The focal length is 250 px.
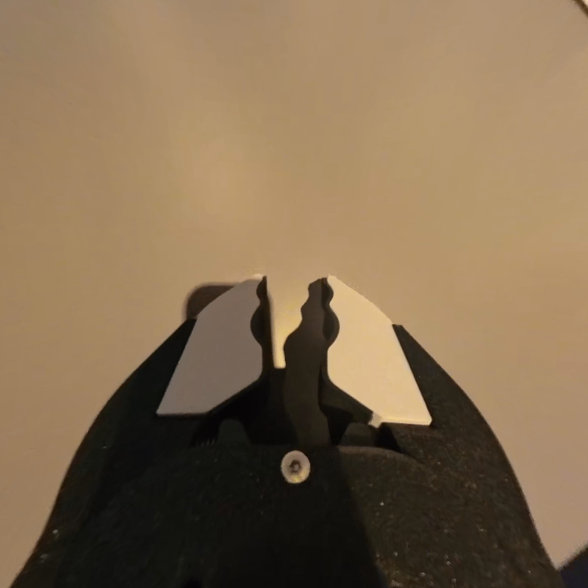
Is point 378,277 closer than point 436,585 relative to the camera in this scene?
No

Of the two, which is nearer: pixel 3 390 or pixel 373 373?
pixel 373 373

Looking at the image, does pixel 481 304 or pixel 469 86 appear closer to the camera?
pixel 481 304

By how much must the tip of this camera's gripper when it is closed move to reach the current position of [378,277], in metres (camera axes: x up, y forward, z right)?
(0.000, 0.012, 0.053)

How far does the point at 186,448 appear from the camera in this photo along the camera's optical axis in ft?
0.180

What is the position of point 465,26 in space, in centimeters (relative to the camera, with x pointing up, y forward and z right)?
(22.0, 20.3, 14.1)

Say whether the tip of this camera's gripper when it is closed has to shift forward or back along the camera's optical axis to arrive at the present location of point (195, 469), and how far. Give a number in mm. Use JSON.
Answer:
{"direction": "back", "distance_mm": 95}

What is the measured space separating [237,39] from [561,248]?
0.275 meters

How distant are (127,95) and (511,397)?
0.311 metres

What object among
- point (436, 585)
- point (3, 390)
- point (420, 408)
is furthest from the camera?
point (3, 390)

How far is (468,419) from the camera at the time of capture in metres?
0.061

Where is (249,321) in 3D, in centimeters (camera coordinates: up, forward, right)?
(-1.0, 9.2, -1.7)

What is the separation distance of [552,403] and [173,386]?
8.14 inches

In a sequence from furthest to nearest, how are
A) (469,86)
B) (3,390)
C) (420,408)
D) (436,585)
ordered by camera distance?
(469,86)
(3,390)
(420,408)
(436,585)

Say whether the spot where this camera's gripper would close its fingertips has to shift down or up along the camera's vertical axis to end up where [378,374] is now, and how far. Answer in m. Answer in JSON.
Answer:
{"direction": "down", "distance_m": 0.034}

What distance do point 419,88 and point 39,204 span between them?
10.65 inches

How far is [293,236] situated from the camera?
0.156 meters

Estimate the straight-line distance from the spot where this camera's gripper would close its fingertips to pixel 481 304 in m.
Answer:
0.121

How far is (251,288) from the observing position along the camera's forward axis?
0.110 metres

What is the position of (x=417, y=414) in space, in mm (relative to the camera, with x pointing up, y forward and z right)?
(-30, 62, 31)

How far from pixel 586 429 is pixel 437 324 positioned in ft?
0.342

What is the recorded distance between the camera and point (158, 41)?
177mm

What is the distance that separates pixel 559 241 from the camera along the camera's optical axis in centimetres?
16.9

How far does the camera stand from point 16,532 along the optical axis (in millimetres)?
116

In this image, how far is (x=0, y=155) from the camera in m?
0.151

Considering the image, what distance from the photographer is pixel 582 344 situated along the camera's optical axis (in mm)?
156

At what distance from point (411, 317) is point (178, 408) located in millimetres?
136
